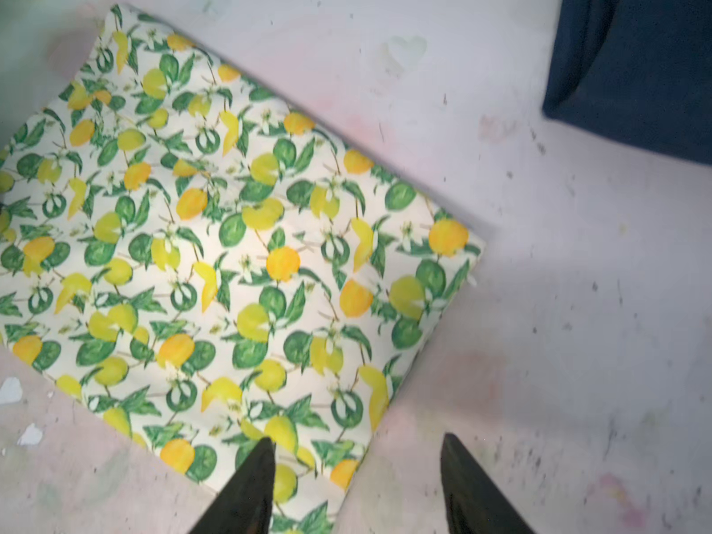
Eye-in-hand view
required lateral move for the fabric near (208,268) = Left
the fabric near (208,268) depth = 204 mm
